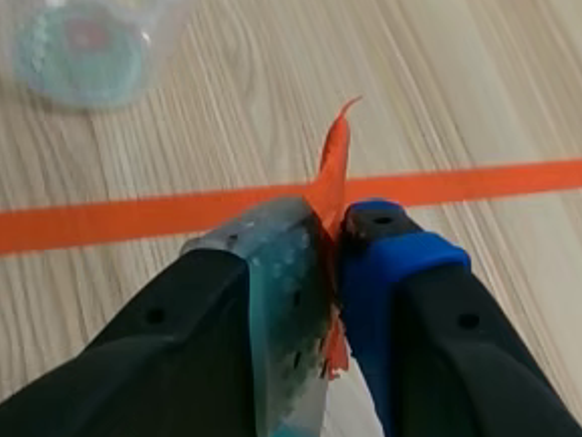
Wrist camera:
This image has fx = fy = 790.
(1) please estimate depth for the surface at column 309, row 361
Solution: I'd say 0.129m.
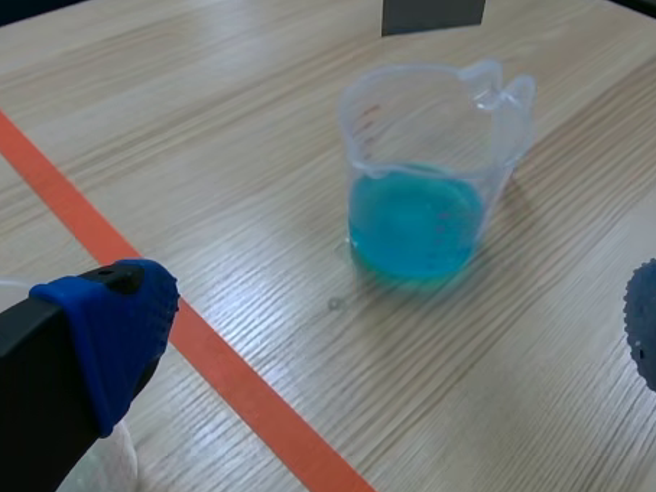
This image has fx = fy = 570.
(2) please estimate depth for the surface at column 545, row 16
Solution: I'd say 0.536m.
